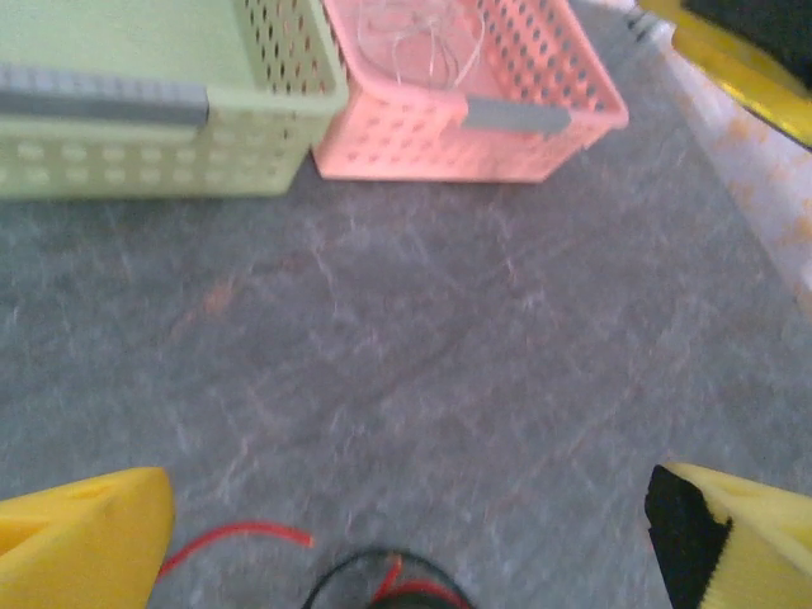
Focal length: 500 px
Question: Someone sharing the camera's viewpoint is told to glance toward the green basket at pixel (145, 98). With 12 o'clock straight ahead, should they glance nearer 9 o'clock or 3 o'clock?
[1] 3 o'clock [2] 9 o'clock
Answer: 2

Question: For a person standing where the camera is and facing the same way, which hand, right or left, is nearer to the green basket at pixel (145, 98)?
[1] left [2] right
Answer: 1

